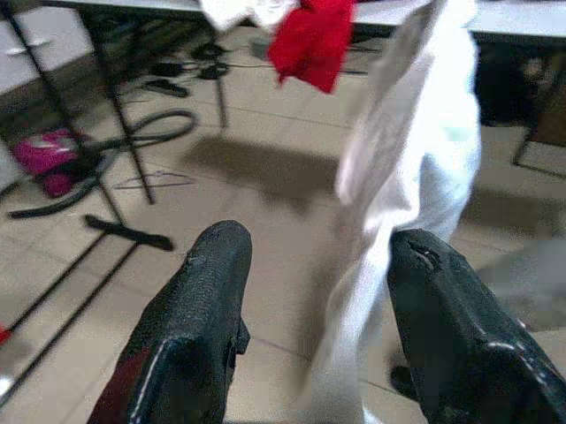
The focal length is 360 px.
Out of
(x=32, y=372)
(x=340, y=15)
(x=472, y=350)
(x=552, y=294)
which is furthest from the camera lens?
(x=32, y=372)

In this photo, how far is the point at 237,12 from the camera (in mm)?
714

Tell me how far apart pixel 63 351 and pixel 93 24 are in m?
0.843

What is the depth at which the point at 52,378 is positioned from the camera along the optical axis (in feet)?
2.907

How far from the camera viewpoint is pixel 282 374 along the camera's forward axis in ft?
2.939

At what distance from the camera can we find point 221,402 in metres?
0.071

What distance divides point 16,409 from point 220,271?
109.0 centimetres

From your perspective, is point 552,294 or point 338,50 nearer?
point 552,294

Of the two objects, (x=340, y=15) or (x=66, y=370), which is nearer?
(x=340, y=15)

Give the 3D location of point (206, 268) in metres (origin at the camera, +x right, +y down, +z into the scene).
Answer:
(-0.015, 0.011, 0.070)

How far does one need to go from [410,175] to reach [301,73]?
0.734 meters

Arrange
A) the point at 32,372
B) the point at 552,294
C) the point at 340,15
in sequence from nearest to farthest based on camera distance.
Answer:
the point at 552,294, the point at 340,15, the point at 32,372

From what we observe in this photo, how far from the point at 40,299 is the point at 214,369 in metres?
1.196

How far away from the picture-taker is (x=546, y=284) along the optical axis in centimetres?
42.2

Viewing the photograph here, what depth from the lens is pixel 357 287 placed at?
0.085m

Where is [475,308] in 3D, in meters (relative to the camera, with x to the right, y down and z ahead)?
(0.034, 0.017, 0.063)

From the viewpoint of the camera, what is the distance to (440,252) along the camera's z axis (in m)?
0.076

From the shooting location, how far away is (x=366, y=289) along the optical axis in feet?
0.274

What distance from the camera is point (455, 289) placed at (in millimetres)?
67

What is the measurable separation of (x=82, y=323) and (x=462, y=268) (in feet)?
3.681

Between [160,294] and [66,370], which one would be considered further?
[66,370]

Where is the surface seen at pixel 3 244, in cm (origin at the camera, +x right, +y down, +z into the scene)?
(-93.7, 10.3, 118.2)

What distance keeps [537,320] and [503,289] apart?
0.050 meters
